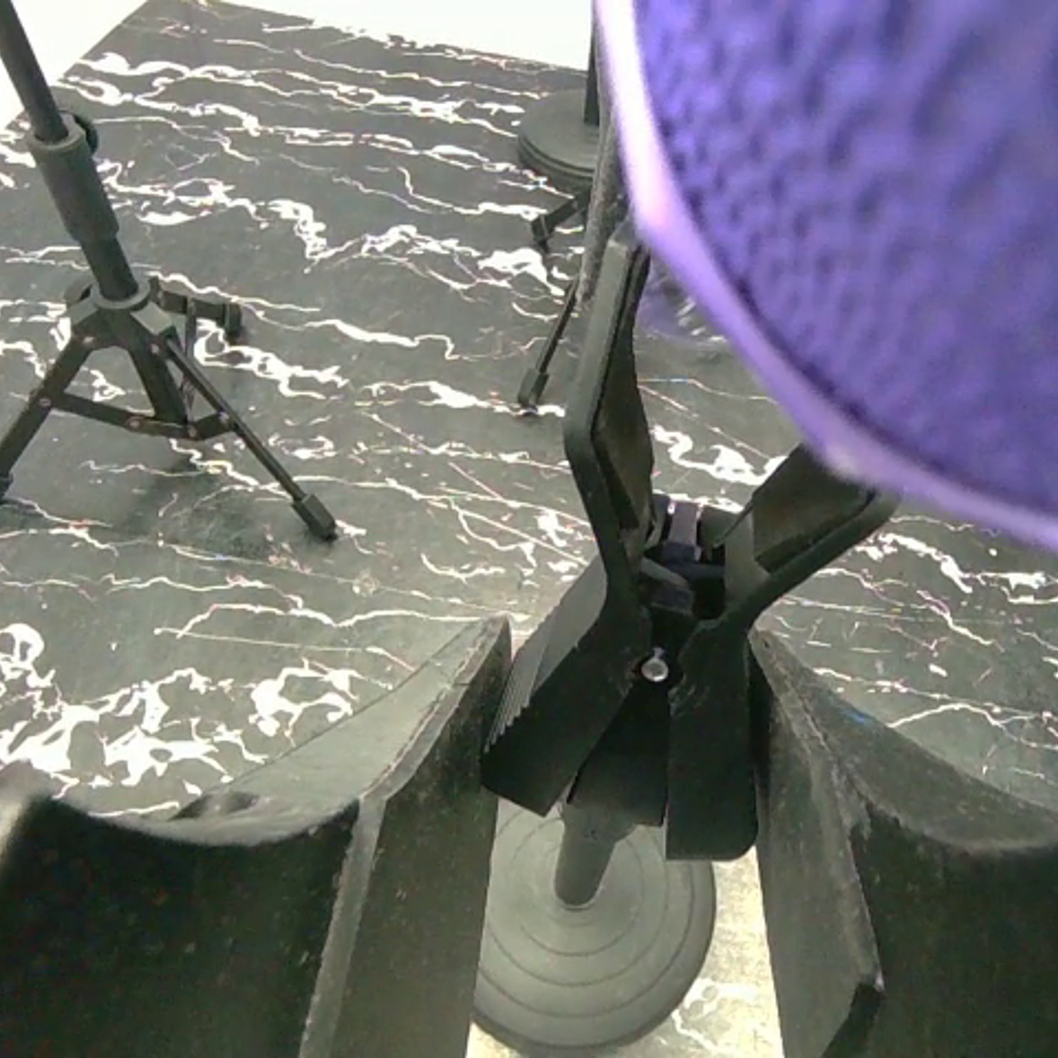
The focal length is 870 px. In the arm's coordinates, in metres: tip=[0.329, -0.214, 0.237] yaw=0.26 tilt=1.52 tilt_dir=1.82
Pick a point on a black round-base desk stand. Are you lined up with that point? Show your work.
Black round-base desk stand: pixel (596, 942)
Where the gripper would land if lowered straight down: (625, 641)
Error right in the picture ≈ 0.012 m, ignoring height (the point only appears left of the landing spot because of the viewpoint)
Error up in the picture ≈ -0.006 m
Picture right, in the arm's axes = (cos(yaw), sin(yaw)) = (cos(0.26), sin(0.26)) = (0.966, 0.257)
Picture up, in the arm's axes = (-sin(yaw), cos(yaw)) = (-0.257, 0.966)
Move = error right * picture right + error up * picture up = 0.012 * (0.966, 0.257) + (-0.006) * (-0.257, 0.966) = (0.013, -0.003) m
Target = tip + move = (0.329, -0.214) + (0.013, -0.003) = (0.342, -0.217) m
Distance to move = sqrt(0.013^2 + (-0.003)^2) = 0.013 m
Lined up (within 0.02 m)? 0.013 < 0.02, so yes
